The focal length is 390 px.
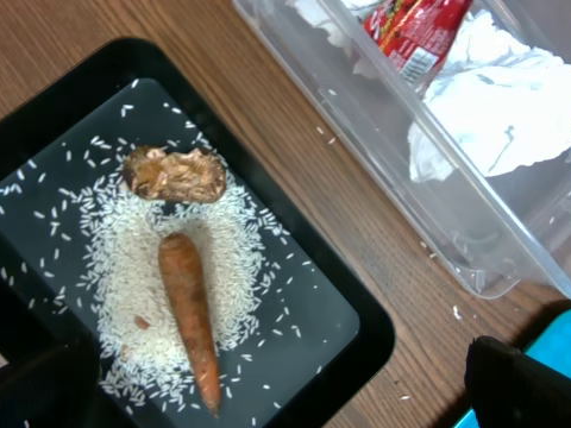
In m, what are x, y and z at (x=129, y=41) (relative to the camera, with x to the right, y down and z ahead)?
(-0.098, -0.109, 0.241)

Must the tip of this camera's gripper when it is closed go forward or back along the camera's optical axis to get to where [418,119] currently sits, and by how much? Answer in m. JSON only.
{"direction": "forward", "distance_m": 0.102}

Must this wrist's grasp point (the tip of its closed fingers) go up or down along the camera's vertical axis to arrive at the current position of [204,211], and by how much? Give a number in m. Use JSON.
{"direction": "up", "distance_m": 0.036}

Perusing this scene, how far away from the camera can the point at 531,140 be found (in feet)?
0.984

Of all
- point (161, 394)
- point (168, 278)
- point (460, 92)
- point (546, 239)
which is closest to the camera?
point (168, 278)

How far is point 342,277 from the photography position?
266 mm

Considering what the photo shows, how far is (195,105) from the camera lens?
0.878 ft

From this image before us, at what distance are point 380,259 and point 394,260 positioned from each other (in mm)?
12

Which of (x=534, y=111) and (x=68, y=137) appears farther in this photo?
(x=534, y=111)

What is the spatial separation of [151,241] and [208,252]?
4.0 cm

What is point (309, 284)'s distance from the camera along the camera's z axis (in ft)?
0.931

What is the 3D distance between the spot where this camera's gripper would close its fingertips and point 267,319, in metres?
0.187

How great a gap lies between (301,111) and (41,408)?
0.256 m

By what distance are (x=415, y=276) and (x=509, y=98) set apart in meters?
0.155

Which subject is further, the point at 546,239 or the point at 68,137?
the point at 546,239

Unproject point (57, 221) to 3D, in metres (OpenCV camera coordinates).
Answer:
(-0.155, 0.005, 0.261)

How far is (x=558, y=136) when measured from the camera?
0.982 ft

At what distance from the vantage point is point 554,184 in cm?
32.1

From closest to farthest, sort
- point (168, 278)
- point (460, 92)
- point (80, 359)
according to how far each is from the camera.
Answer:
point (80, 359) < point (168, 278) < point (460, 92)

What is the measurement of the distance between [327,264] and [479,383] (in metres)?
0.185

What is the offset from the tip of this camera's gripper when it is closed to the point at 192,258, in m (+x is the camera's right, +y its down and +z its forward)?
(-0.058, -0.006, 0.150)

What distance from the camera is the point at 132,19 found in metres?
0.281

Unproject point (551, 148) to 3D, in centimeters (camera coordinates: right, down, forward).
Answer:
(20.8, -5.2, 30.1)

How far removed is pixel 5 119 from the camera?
222mm

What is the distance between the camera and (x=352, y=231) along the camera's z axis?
29.5 centimetres

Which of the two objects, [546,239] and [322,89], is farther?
[546,239]

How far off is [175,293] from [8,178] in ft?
0.459
